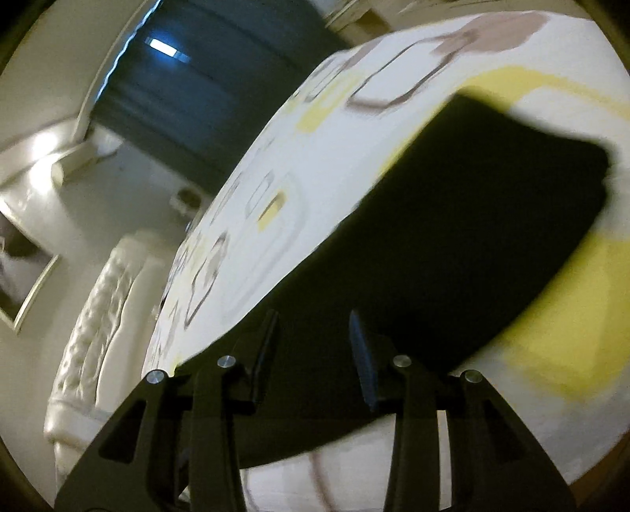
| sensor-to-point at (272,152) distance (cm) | 67 |
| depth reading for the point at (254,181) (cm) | 65 |
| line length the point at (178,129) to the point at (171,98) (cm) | 47 |
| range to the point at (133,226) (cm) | 205 |
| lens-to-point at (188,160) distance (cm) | 276 |
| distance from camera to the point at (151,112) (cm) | 220 |
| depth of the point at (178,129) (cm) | 247 |
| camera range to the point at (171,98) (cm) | 218 |
